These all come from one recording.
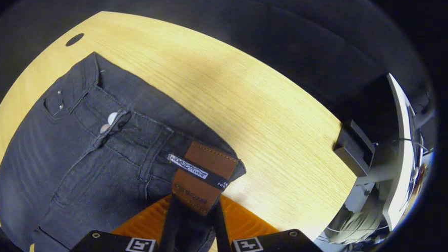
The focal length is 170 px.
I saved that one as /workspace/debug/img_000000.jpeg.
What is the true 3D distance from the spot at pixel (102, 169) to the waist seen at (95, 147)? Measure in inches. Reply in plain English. distance from the spot at pixel (102, 169) to the waist seen at (95, 147) is roughly 1.1 inches
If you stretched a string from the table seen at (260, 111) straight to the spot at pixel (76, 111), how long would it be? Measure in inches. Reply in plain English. The estimated distance from the spot at pixel (76, 111) to the table seen at (260, 111) is 9.0 inches.
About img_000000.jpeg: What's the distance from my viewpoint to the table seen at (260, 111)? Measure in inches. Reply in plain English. The camera sees the table seen at (260, 111) at a depth of 7.6 inches.
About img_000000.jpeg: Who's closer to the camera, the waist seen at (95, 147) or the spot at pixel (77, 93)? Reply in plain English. Of the waist seen at (95, 147) and the spot at pixel (77, 93), the one in front from the camera's view is the waist seen at (95, 147).
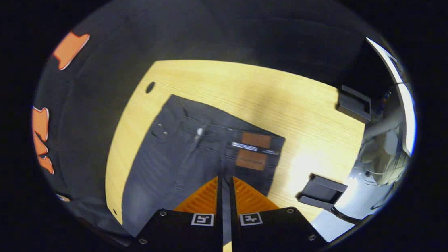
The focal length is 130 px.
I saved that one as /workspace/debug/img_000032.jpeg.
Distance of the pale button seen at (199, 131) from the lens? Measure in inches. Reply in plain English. The range from the camera to the pale button seen at (199, 131) is 9.6 inches.
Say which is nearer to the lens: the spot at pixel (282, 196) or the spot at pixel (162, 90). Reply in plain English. Between the spot at pixel (282, 196) and the spot at pixel (162, 90), the one that comes first in depth is the spot at pixel (282, 196).
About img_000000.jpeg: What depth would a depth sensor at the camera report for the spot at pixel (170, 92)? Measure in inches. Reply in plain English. Measured from the camera, the spot at pixel (170, 92) is 7.2 inches away.
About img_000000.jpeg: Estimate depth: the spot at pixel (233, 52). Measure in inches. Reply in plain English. The estimated depth of the spot at pixel (233, 52) from the camera is 9.1 inches.
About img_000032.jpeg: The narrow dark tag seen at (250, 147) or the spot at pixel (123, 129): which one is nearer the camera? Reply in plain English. Of the narrow dark tag seen at (250, 147) and the spot at pixel (123, 129), the shallower in depth is the narrow dark tag seen at (250, 147).
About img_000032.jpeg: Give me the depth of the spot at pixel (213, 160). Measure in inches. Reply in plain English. From the lens, the spot at pixel (213, 160) is about 8.4 inches away.
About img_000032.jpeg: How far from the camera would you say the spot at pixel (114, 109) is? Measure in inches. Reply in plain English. The camera sees the spot at pixel (114, 109) at a depth of 16.8 inches.
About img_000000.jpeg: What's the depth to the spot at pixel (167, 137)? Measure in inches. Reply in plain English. The camera is separated from the spot at pixel (167, 137) by 5.4 inches.
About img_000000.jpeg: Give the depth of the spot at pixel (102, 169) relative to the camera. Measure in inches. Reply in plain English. From where the picture was taken, the spot at pixel (102, 169) is about 4.6 inches away.
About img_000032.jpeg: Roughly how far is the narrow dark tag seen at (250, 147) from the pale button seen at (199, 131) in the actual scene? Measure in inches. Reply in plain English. Measured in 3D, the distance from the narrow dark tag seen at (250, 147) to the pale button seen at (199, 131) is 4.1 inches.
